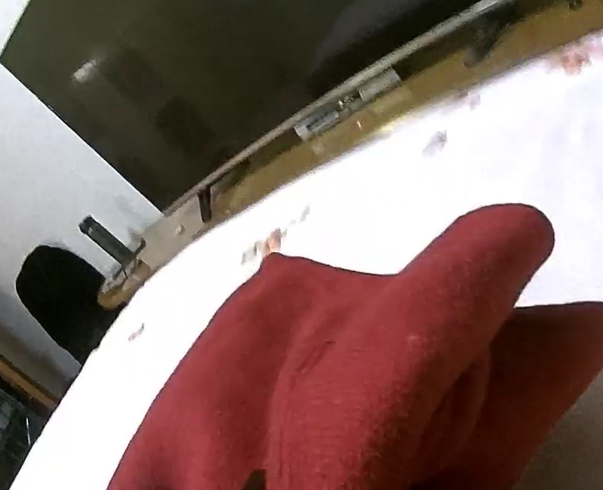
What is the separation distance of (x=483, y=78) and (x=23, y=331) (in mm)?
3019

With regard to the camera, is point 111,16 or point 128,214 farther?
point 128,214

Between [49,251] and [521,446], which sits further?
[49,251]

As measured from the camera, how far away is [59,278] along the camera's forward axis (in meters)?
2.355

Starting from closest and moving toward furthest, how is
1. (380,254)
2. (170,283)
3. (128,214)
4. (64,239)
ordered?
1. (380,254)
2. (170,283)
3. (128,214)
4. (64,239)

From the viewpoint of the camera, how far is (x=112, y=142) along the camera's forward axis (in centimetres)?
140.5

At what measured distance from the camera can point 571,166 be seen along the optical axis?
1.217ft

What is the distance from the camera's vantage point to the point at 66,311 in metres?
2.398

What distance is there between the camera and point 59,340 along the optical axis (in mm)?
2476

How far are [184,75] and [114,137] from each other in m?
0.307

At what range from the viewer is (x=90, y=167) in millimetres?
1889

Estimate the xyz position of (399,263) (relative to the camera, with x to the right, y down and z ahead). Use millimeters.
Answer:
(77, 13, 437)

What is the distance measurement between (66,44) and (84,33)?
0.068 m

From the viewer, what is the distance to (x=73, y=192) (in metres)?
2.016

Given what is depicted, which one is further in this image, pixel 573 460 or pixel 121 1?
pixel 121 1

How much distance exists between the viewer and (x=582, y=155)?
37.1cm

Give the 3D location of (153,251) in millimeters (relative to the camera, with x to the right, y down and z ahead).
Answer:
(-432, 9, 1615)

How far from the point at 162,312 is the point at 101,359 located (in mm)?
155

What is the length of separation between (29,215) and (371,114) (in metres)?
1.719

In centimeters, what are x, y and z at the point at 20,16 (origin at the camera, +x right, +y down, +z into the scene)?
(-68.5, -59.2, 118.5)

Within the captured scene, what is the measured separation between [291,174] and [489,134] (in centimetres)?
72.6

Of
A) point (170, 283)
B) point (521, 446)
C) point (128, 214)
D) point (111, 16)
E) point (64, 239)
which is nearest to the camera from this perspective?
point (521, 446)

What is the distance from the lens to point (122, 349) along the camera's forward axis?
30.10 inches
